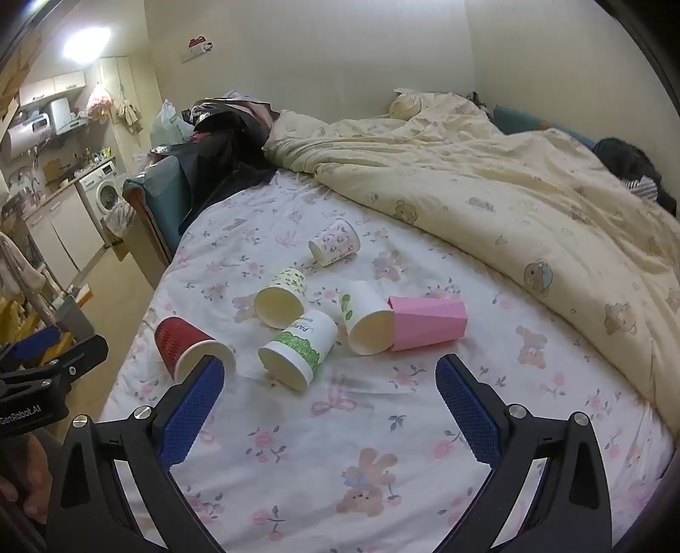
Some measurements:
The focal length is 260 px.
Quick one: depth of the spot at x=519, y=111, in mm? Tell me briefly. That's 852 millimetres.
Depth to the spot at x=236, y=115, please. In mm, please. Tell me briefly. About 944 millimetres.
Let me know the depth of the spot at x=451, y=186. In mm, please. Tell me briefly. I'd estimate 471 millimetres.
Give me the depth of the spot at x=187, y=339. In mm, please. Tell me briefly. Maybe 266 millimetres.
Work out whether the spot at x=361, y=486 or the spot at x=219, y=258 is the more distant one. Tell me briefly. Looks like the spot at x=219, y=258.
How far is the spot at x=361, y=486 from the spot at x=236, y=115, in mm? Tell me briefly. Roughly 1283 millimetres in a straight line.
From the spot at x=519, y=111, how far is the spot at x=296, y=125, in mm? Tell me briefly. The distance is about 1154 millimetres.
depth from camera for the spot at x=296, y=125
In mm, please. Tell me briefly. About 1032 millimetres.
